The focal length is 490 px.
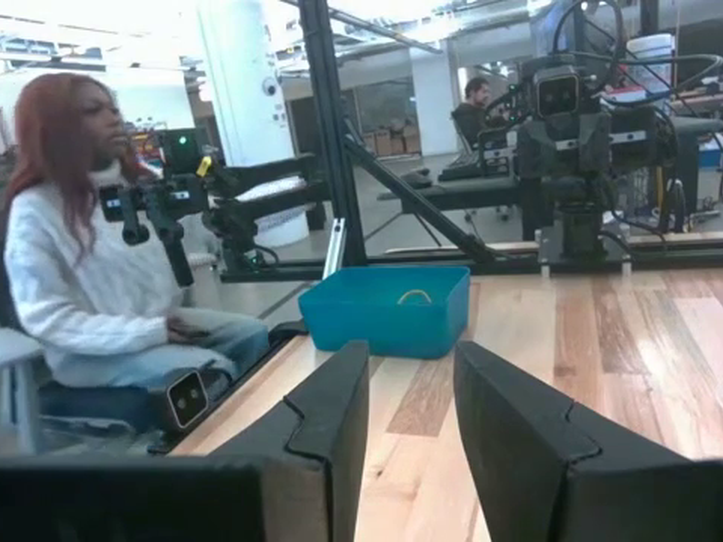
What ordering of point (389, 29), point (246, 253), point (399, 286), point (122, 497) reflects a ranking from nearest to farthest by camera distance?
point (122, 497)
point (399, 286)
point (246, 253)
point (389, 29)

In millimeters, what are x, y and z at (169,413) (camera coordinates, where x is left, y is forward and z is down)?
(174, 445, 129)

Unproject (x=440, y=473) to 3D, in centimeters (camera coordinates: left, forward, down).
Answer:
(-5.9, 36.1, 15.0)

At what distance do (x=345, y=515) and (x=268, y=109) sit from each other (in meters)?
3.62

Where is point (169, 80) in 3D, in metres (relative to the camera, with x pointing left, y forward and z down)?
(1.801, 4.613, -1.787)

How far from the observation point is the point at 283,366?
0.57 metres

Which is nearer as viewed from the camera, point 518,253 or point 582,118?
point 582,118

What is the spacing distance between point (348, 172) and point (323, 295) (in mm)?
248

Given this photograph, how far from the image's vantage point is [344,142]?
779mm

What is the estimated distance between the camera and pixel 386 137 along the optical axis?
14.104 ft

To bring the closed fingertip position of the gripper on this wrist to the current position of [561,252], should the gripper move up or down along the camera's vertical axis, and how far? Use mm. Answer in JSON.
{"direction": "up", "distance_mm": 48}

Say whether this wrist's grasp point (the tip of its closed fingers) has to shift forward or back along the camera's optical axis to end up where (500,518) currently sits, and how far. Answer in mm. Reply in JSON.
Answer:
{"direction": "back", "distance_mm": 30}

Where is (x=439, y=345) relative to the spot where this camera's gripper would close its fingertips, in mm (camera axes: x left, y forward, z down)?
(-70, 410, 60)

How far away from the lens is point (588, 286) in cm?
65.1

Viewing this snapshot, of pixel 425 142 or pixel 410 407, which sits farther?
pixel 425 142

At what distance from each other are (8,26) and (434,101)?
3556mm

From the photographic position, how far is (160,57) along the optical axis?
4.54 meters

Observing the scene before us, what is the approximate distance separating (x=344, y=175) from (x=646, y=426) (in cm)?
55.7

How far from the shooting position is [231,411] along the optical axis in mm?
489

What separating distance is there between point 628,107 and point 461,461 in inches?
16.79

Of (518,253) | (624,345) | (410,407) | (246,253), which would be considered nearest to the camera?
(410,407)

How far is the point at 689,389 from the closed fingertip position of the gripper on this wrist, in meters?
0.41

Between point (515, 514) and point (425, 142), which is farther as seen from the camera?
point (425, 142)

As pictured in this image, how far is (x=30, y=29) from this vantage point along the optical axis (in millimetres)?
4092

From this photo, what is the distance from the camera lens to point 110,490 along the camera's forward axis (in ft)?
0.12

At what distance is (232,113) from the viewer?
3405mm

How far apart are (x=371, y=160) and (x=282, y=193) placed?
0.528 feet
